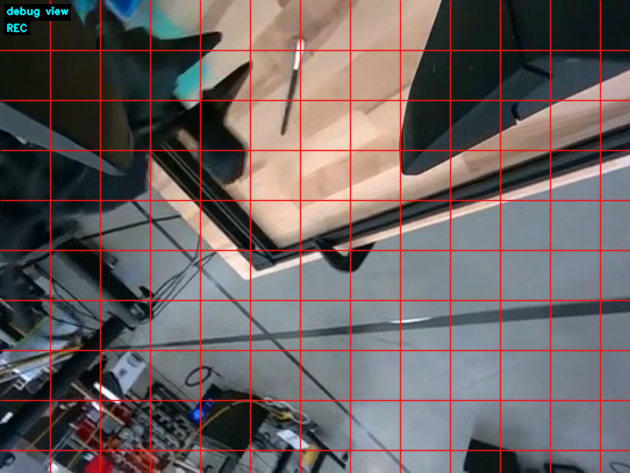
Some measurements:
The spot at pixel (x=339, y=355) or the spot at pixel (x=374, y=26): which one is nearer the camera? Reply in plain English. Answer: The spot at pixel (x=374, y=26) is in front.
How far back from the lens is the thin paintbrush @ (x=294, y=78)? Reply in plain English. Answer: 50.4 centimeters, roughly.
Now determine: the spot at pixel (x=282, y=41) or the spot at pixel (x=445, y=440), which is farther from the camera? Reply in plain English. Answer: I'd go with the spot at pixel (x=445, y=440).
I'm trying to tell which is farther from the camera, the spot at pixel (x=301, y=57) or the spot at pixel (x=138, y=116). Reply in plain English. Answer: I'd go with the spot at pixel (x=301, y=57).
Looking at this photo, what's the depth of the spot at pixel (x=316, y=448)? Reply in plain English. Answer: 451.8 centimeters.
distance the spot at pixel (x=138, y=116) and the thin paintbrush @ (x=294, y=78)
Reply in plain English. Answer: The distance is about 22.5 centimeters.
